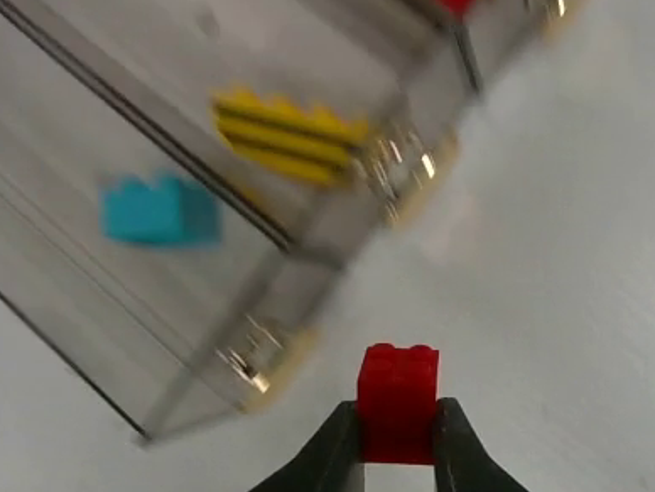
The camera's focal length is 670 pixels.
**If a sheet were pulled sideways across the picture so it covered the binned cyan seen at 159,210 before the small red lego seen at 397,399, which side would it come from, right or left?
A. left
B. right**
A

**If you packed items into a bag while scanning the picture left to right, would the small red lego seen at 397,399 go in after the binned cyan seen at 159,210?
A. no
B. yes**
B

